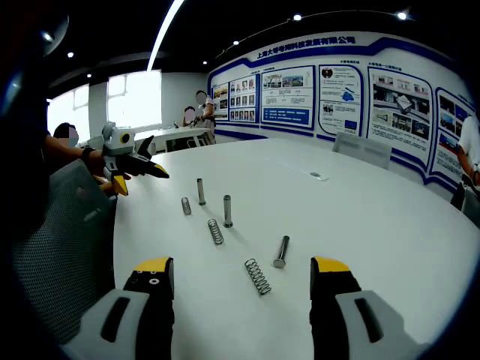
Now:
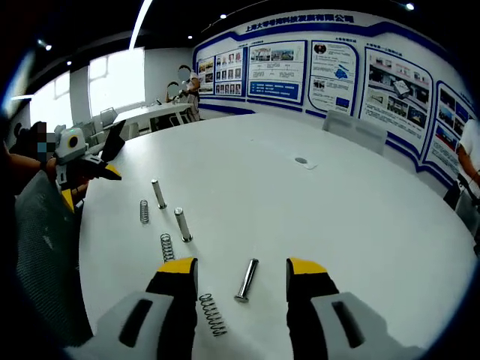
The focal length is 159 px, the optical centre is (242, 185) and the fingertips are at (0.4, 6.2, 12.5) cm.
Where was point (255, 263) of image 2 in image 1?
[287, 238]
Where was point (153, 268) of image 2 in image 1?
[202, 247]
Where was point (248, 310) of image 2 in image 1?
[285, 272]
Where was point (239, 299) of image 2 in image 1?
[277, 263]
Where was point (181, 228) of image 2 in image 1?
[226, 214]
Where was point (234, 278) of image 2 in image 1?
[272, 248]
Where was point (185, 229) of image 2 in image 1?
[229, 216]
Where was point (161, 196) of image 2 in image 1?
[202, 193]
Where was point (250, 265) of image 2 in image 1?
[283, 239]
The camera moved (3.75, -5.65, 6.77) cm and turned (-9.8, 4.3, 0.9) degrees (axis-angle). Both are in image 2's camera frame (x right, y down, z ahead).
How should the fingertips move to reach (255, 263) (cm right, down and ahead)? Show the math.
In image 1: (287, 238)
Lens distortion: small
Without the rotation = (287, 238) rotated by (9.8, -4.3, -0.9) degrees = (273, 208)
Disparity in y = 208 - 263 = -55 px
Pixels from centre = 208 - 185 = 23 px
Depth = (focal length · move down - pixels from centre · move ahead) / disparity = (159 · (-5.65) - 23 · 6.77) / (-55) = (-898.35 - 155.71) / (-55) = -1054.06 / (-55) = 19.2 cm
Right of the camera ≈ 1.7 cm
Down from the camera ≈ 10.4 cm
From the fingertips = (right, down, depth) - fingertips = (1.7, 10.4, 19.2) - (0.4, 6.2, 12.5) = (1.3, 4.2, 6.7) cm
Would the fingertips close on that exact spot? no
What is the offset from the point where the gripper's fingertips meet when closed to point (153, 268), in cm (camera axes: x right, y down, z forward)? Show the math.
In image 1: (202, 247)
Lens distortion: too large to triangulate
Estimated depth ≈ 16.8 cm
Right of the camera ≈ -12.1 cm
Down from the camera ≈ 11.2 cm
From the fingertips = (right, down, depth) - fingertips = (-12.1, 11.2, 16.8) - (0.4, 6.2, 12.5) = (-12.5, 5.0, 4.3) cm
Would the fingertips close on that exact spot? no
